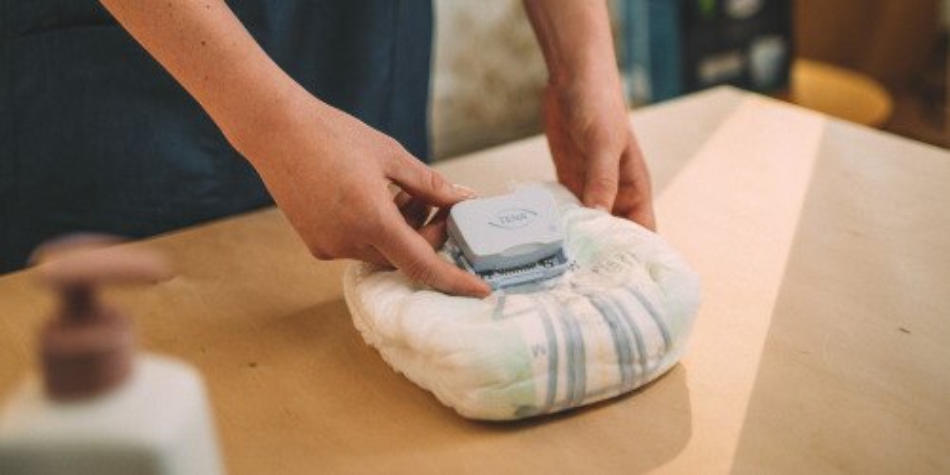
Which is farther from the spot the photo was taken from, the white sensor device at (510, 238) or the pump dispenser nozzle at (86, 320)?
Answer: the white sensor device
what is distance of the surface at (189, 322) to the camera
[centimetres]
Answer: approx. 102.4 cm
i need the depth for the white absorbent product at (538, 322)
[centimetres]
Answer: approx. 88.7 cm
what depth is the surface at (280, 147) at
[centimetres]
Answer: approx. 94.0 cm
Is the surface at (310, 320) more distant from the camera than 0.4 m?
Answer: yes
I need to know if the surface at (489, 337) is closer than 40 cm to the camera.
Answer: no
